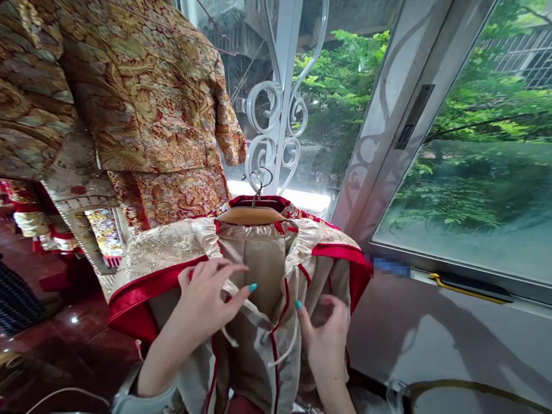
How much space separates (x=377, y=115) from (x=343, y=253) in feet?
1.598

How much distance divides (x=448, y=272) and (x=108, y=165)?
1.113 m

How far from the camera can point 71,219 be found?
506mm

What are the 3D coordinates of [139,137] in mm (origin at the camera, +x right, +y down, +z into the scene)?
(-306, -206, 384)

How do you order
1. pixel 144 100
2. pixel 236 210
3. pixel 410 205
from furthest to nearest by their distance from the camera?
pixel 410 205
pixel 144 100
pixel 236 210

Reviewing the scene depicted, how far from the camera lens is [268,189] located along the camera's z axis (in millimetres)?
420

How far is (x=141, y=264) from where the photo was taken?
275 mm

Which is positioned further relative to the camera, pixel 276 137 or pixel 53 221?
pixel 53 221

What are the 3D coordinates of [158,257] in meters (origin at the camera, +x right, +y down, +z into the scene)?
(-0.197, 0.111, 0.294)

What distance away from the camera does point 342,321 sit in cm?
31.4

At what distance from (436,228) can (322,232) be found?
0.482 metres

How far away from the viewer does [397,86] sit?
18.05 inches

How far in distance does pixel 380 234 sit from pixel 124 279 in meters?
0.745

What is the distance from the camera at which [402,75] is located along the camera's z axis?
1.461 feet

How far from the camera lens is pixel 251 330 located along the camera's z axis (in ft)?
1.517

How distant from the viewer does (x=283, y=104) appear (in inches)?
12.78

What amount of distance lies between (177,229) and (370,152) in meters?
0.578

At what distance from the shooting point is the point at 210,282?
234 millimetres

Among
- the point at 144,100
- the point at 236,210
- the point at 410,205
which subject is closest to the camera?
the point at 236,210

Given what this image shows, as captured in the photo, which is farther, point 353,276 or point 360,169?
point 360,169

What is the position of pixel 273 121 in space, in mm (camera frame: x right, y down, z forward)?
(-7, -203, 325)

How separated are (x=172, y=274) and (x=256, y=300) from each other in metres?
0.239

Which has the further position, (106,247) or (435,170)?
(435,170)
